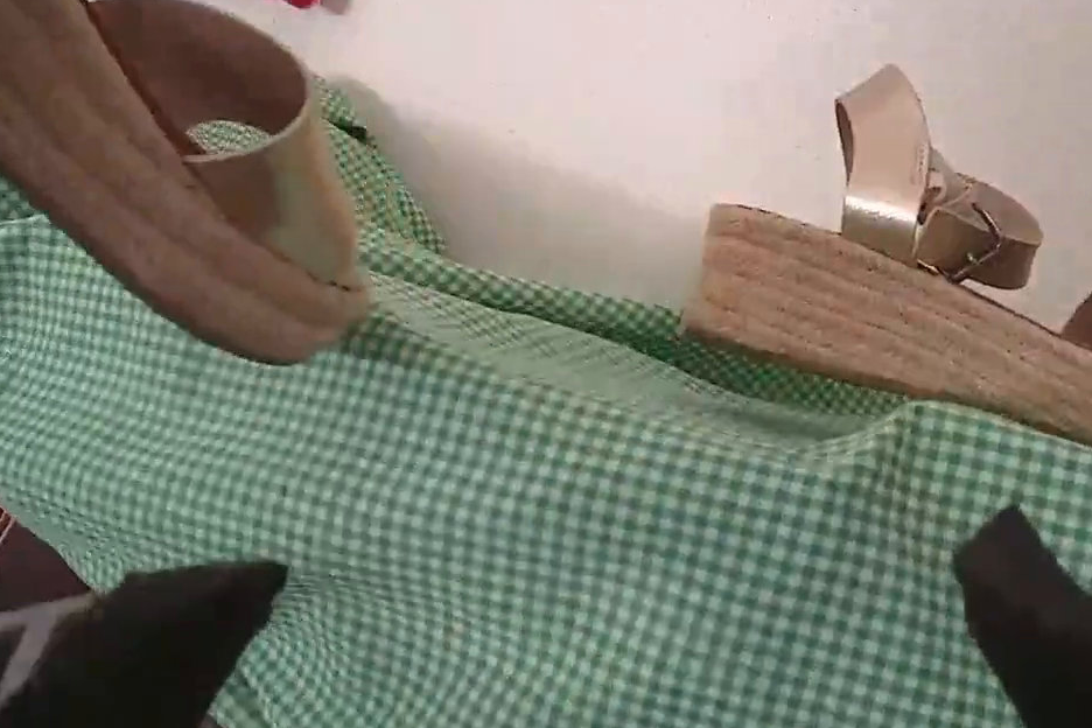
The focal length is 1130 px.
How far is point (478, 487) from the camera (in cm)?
35.0
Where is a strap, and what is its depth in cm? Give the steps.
Position in the image: (933, 218)
Edges: (836, 112), (995, 289)
Apparent size = √((995 - 836)² + (289 - 112)²) = 238 px
Real size ≈ 9.2 cm
Depth = focal length × real size / apparent size = 1130 × 9.2 / 238 = 43.7 cm
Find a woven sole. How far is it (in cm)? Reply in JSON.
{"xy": [809, 299], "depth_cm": 42.5}
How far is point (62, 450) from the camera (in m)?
0.419
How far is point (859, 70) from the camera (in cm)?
67.1
